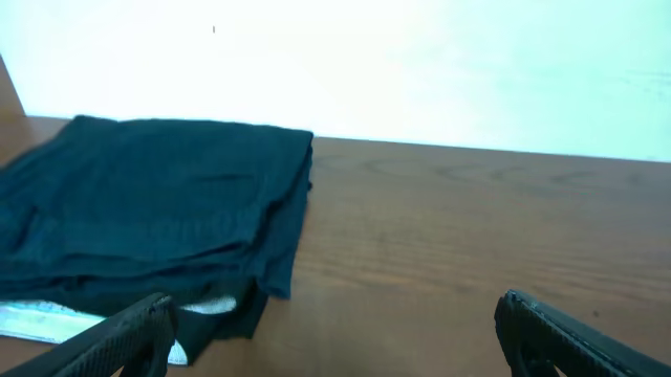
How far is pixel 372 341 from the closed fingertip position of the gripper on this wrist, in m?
0.198

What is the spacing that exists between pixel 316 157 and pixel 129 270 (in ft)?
1.080

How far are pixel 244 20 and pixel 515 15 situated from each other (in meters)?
0.408

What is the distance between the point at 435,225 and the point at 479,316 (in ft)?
0.427

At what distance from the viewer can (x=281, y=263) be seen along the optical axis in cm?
30.3

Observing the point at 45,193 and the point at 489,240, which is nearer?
the point at 45,193

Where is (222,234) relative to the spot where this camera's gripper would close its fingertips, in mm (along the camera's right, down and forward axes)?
(-91, 2, 177)

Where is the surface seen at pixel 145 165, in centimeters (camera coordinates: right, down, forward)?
(-19.1, -2.3, 33.6)

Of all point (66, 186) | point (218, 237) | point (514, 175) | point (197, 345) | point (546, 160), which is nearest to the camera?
point (197, 345)

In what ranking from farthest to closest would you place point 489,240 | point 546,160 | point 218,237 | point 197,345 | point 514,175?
point 546,160, point 514,175, point 489,240, point 218,237, point 197,345

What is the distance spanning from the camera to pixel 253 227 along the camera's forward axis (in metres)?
0.275

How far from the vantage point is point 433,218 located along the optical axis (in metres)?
0.421

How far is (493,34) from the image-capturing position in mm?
520

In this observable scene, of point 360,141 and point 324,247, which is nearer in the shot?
point 324,247

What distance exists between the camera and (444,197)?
18.25 inches

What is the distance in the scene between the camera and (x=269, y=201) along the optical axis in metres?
0.311

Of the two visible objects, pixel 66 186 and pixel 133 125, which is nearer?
pixel 66 186

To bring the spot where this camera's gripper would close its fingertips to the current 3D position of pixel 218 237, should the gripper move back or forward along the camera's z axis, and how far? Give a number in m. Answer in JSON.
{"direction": "forward", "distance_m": 0.175}

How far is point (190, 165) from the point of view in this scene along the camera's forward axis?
342 mm

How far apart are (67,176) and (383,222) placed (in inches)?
12.68

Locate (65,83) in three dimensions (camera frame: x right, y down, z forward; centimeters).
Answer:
(-46.0, -17.9, 56.8)

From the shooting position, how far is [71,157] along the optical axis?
33.4cm

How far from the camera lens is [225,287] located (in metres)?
0.253

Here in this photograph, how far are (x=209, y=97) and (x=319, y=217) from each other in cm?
32.4

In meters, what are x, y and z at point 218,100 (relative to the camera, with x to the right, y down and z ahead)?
(-0.204, -0.152, 0.581)

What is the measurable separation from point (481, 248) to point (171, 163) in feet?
1.126

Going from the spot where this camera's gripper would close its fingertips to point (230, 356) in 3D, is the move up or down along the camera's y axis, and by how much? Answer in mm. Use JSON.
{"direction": "down", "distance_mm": 90}
